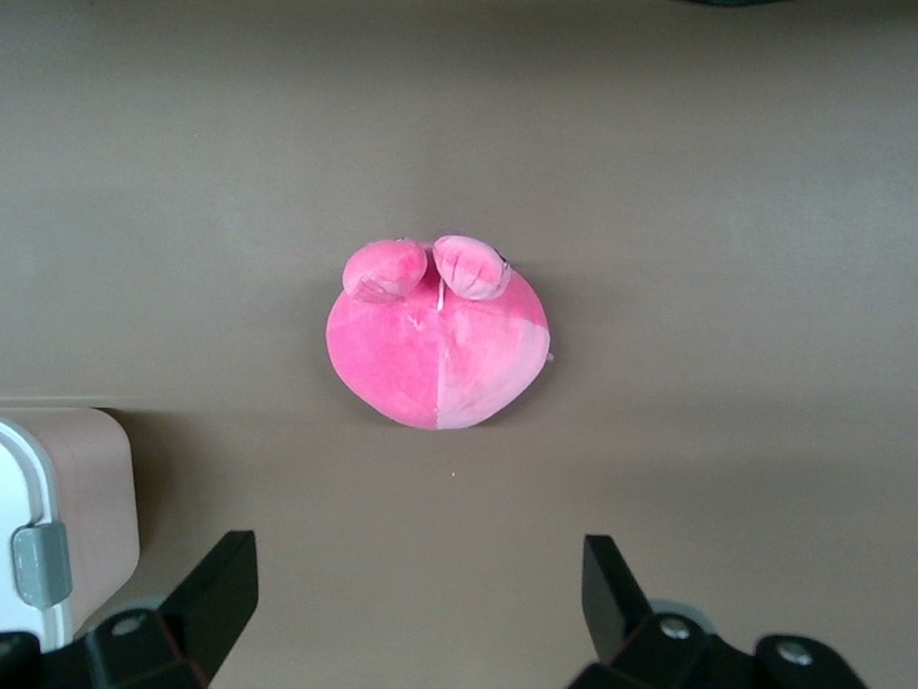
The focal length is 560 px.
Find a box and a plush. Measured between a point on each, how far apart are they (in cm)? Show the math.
Box: at (68, 508), depth ≈ 45.6 cm
Plush: at (438, 329), depth ≈ 42.5 cm
Gap in the image plane ≈ 34.2 cm
Depth gap = 45.6 - 42.5 = 3.1 cm
Distance = √(gap in the image plane² + depth gap²) = √(34.2² + 3.1²) = 34.3 cm
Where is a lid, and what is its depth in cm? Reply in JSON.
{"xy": [36, 584], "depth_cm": 43.0}
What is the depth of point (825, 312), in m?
0.516
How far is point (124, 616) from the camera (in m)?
0.113
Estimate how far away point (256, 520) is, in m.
0.573
